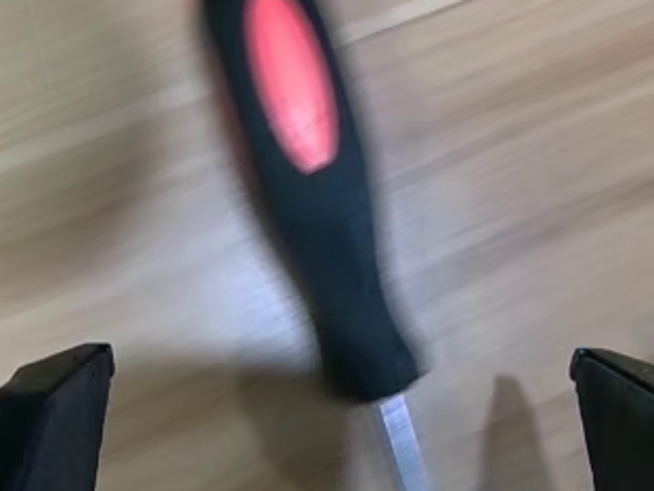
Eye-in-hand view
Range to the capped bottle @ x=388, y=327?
No capped bottle visible.

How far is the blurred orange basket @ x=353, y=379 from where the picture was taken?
No blurred orange basket in view.

